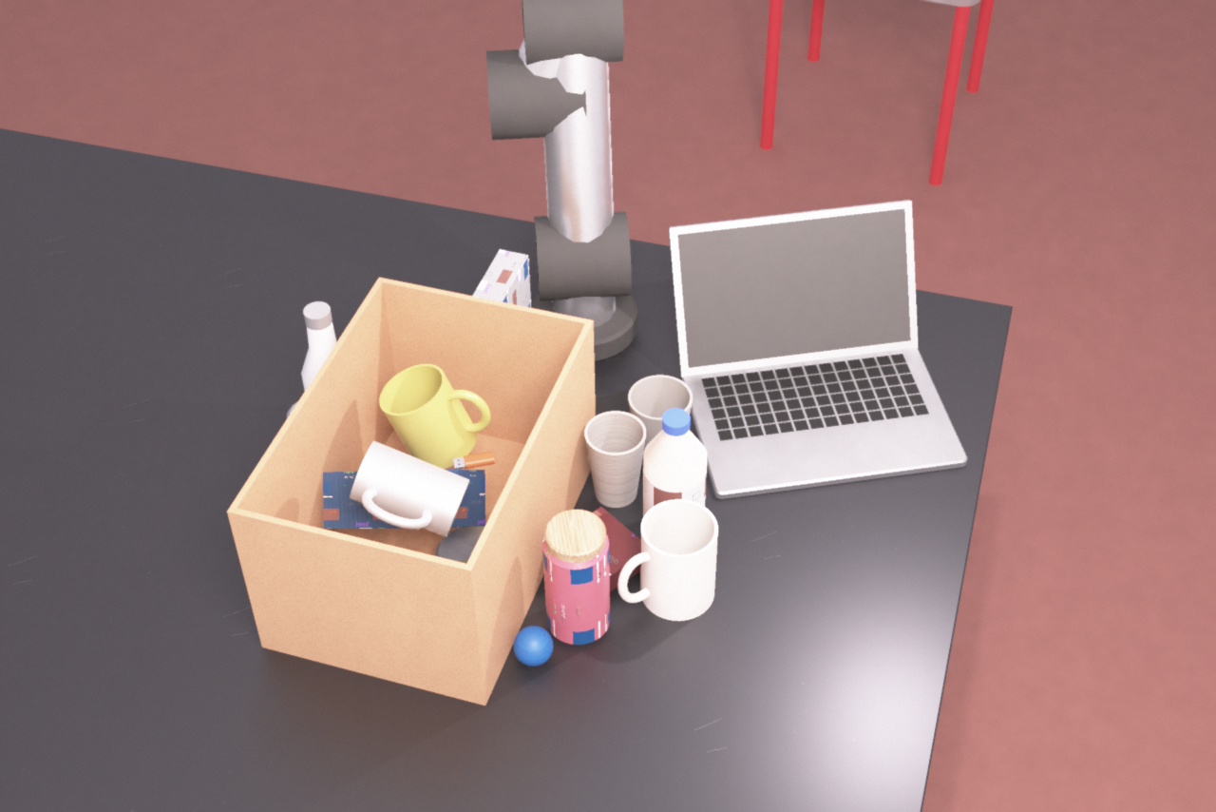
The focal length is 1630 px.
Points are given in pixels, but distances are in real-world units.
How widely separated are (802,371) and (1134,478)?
1.08m

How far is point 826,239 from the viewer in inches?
80.29

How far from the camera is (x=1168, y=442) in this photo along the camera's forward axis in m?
2.94

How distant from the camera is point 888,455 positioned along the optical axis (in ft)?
6.41

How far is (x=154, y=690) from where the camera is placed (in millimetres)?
1733

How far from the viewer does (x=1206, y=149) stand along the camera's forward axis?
357.9 centimetres

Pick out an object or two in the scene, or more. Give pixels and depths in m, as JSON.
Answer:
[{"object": "mug", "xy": [408, 491], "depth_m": 1.690}, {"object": "plug", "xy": [474, 460], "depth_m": 1.795}]

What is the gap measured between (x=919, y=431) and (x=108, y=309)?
1.08 m

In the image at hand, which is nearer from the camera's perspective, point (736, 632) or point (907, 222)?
point (736, 632)

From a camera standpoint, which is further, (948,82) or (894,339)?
(948,82)

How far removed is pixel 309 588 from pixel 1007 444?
1.64 metres

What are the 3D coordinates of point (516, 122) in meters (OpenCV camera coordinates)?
(-0.109, -0.338, 1.939)

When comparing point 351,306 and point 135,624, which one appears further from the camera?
point 351,306

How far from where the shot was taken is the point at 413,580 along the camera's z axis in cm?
160.1

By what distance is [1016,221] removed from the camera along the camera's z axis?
3.40m

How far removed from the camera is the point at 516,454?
1.98 m

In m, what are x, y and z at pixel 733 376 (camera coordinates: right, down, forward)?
(0.159, -0.038, 2.055)

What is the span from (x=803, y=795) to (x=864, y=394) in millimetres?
580
